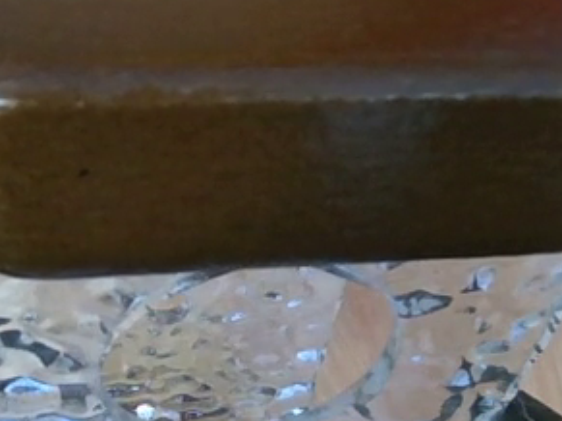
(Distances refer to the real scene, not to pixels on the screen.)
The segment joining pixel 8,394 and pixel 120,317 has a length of 1.6 centimeters.
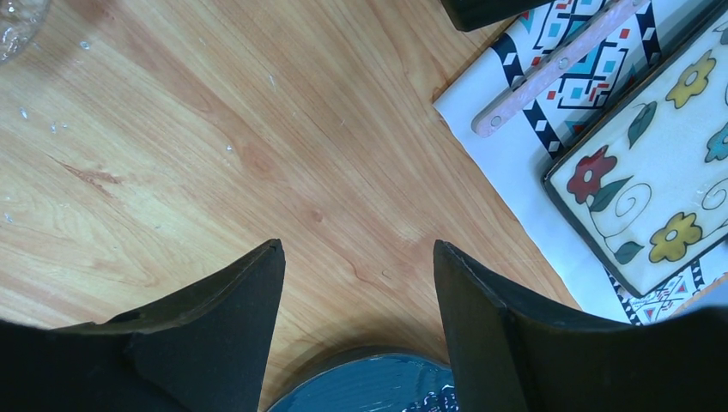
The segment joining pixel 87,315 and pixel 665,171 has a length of 39.5 centimeters.
